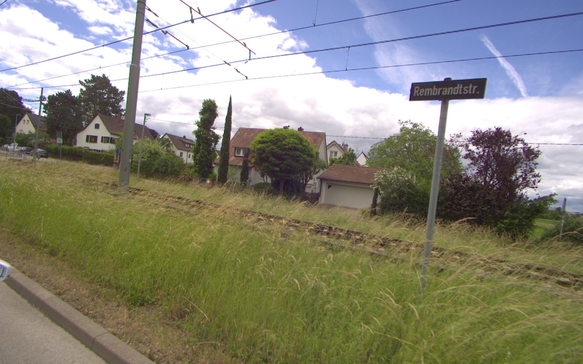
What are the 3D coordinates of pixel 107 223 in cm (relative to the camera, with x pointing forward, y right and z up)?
(500, -309, -53)

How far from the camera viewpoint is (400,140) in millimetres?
34951

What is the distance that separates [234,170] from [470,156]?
1022 inches

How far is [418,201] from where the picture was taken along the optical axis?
18955 millimetres

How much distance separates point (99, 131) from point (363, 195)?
58588mm

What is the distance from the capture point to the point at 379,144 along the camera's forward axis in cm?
3788

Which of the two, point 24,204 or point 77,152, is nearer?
point 24,204

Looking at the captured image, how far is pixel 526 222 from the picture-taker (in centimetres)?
1604

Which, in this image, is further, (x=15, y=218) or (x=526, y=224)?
(x=526, y=224)

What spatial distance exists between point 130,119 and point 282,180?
17.4 m

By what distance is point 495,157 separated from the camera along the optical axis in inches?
656

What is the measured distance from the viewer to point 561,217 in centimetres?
1629

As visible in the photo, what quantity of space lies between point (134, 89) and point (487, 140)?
18.1m

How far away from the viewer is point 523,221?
52.4 ft

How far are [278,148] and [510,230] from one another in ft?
51.7

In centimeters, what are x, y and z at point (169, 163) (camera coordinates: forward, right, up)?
(3201, -1314, 277)

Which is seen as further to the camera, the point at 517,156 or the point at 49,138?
the point at 49,138

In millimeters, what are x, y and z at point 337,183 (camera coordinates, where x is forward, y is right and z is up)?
(29927, 4499, 645)

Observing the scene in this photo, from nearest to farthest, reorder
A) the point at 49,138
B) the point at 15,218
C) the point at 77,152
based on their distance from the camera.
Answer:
the point at 15,218, the point at 77,152, the point at 49,138

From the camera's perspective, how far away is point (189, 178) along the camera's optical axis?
1182 inches

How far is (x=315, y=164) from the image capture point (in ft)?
90.4

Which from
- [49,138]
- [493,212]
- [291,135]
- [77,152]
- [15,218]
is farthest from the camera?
[49,138]

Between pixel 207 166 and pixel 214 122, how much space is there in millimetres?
4509
